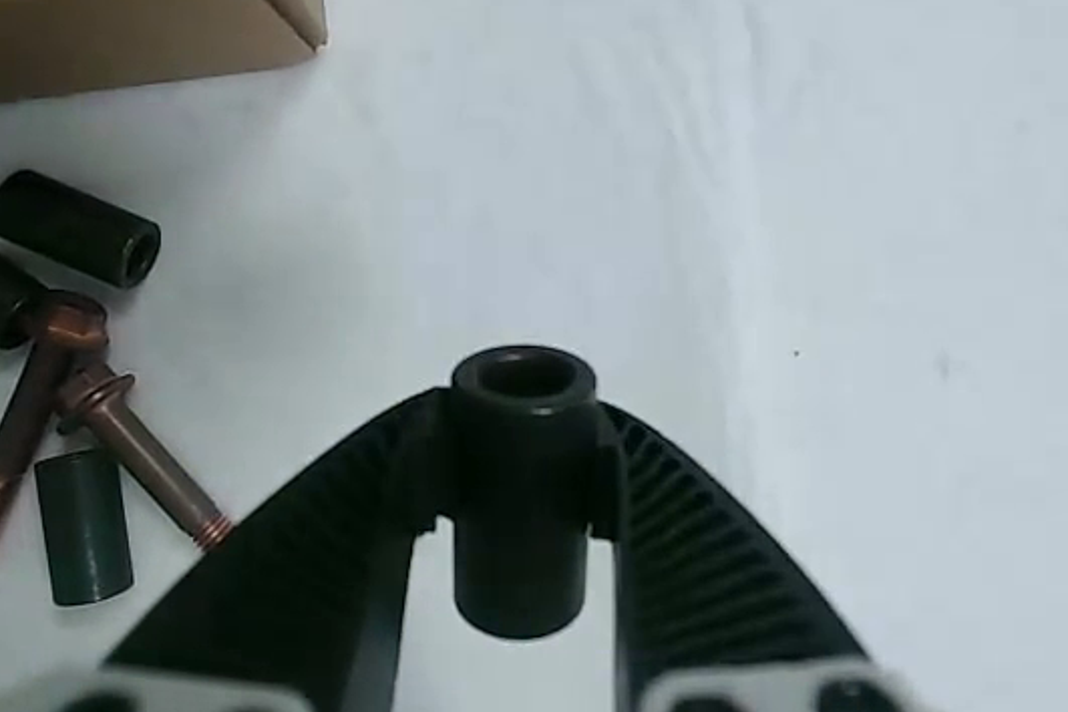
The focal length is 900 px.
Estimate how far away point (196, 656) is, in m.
0.082
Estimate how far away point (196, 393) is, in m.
0.222
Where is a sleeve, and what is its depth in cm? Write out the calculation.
Pixel: (525, 548)
Edges: (529, 638), (537, 347)
Apparent size = √((537 − 529)² + (638 − 347)²) = 291 px
Real size ≈ 4.4 cm
Distance from the camera = focal length × real size ÷ apparent size = 900 × 4.4 ÷ 291 = 13.6 cm
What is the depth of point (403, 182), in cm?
22.1
